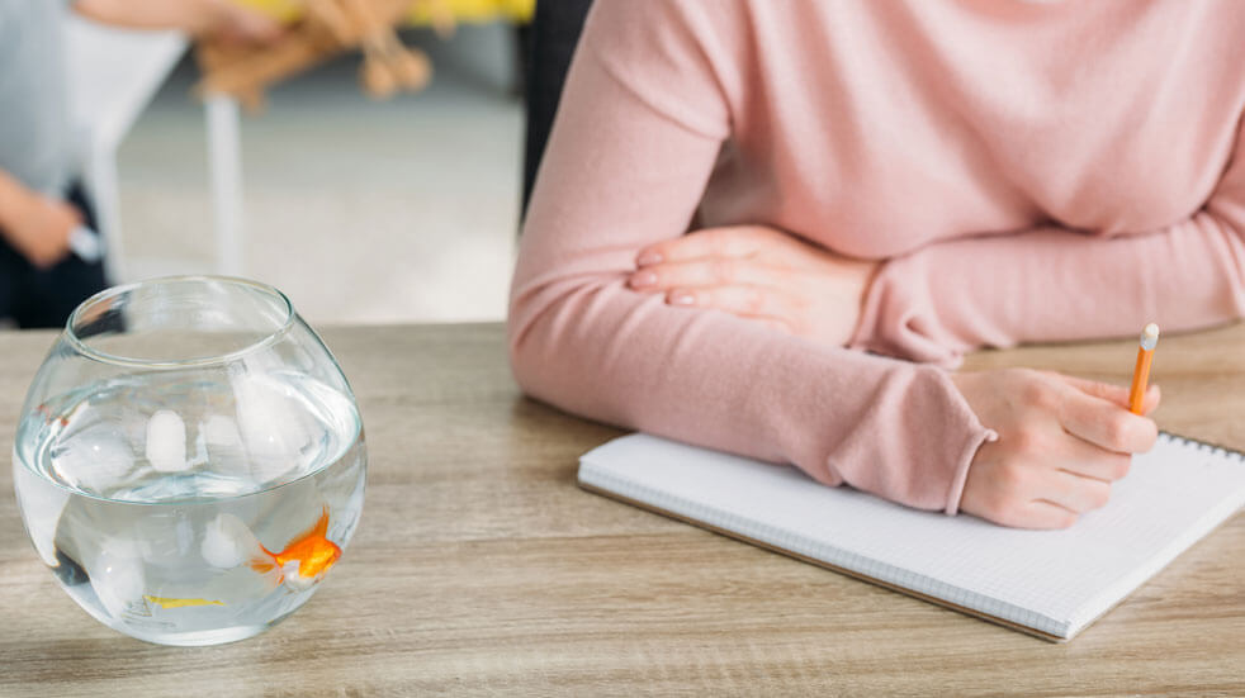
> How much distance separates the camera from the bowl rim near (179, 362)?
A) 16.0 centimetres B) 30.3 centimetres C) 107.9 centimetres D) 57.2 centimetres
C
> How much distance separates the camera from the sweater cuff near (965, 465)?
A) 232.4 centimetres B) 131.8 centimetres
B
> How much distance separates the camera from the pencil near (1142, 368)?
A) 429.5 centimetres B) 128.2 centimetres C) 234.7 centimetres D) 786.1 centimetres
B
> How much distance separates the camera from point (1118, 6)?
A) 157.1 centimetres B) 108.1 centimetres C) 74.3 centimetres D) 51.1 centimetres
A
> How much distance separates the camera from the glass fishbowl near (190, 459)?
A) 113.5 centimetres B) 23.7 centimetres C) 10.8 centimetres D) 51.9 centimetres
A
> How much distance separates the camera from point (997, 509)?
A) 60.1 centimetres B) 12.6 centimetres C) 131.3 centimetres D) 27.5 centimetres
C
